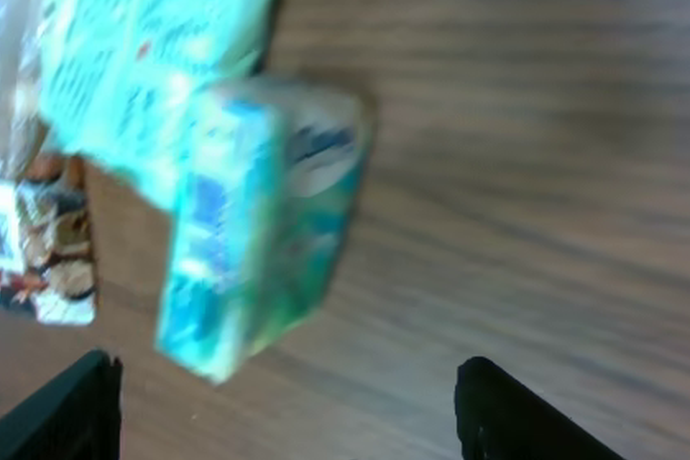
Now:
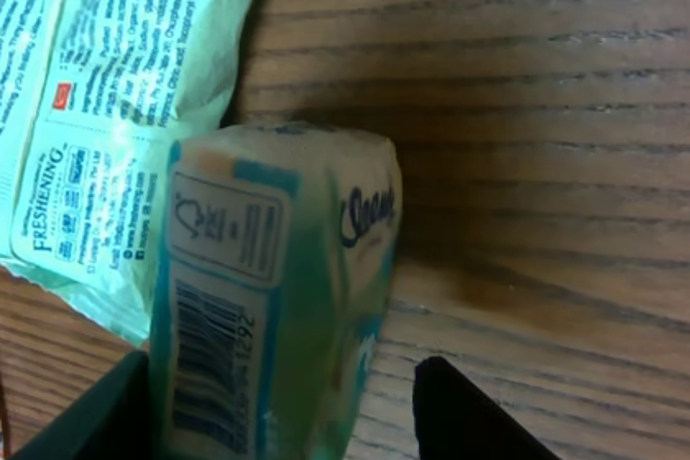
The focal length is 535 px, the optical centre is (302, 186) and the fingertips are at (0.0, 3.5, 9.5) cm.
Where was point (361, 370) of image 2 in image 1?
[323, 255]
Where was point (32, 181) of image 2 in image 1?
[121, 107]
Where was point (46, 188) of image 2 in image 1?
[129, 112]
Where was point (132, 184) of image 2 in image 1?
[184, 113]
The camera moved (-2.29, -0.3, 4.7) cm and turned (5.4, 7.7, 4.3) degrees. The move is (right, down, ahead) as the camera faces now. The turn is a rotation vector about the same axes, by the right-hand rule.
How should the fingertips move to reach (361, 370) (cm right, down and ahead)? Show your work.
Same point in image 1: (323, 255)
Lens distortion: small
Without the rotation = (323, 255) rotated by (-5.4, -7.7, -4.3) degrees = (258, 308)
Parallax in x = 258 − 361 = -103 px
Pixels from centre = 258 − 302 = -44 px
Depth = (focal length × move right − pixels from centre × move ahead) ÷ parallax = (535 × (-2.29) − (-44) × 4.7) ÷ (-103) = (-1225.15 − (-206.8)) ÷ (-103) = -1018.35 ÷ (-103) = 9.9 cm
Right of the camera = (x − centre x) × depth ÷ focal length = (361 − 302) × 9.9 ÷ 535 = 1.1 cm
Down from the camera = (y − centre y) × depth ÷ focal length = (370 − 186) × 9.9 ÷ 535 = 3.4 cm
Offset = (right, down, depth) − fingertips = (1.1, 3.4, 9.9) − (0.0, 3.5, 9.5) = (1.1, -0.1, 0.4) cm
Between the fingers? yes
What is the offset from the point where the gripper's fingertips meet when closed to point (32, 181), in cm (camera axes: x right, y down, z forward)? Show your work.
Same point in image 1: (121, 107)
Lens distortion: small
Without the rotation = (121, 107) rotated by (-5.4, -7.7, -4.3) degrees = (35, 172)
Parallax in y = 172 − 181 = -9 px, too small to triangulate
Depth ≈ 10.4 cm
Right of the camera = (x − centre x) × depth ÷ focal length = (32 − 302) × 10.4 ÷ 535 = -5.2 cm
Down from the camera = (y − centre y) × depth ÷ focal length = (181 − 186) × 10.4 ÷ 535 = -0.1 cm
Offset = (right, down, depth) − fingertips = (-5.2, -0.1, 10.4) − (0.0, 3.5, 9.5) = (-5.2, -3.6, 0.9) cm
Between the fingers? no
